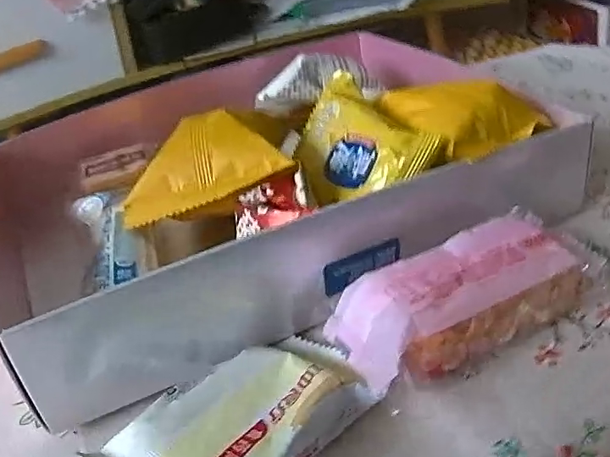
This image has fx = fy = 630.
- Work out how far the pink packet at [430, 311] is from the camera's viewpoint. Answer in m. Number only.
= 0.19
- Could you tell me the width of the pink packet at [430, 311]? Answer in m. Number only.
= 0.04
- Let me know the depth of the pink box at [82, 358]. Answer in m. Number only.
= 0.19
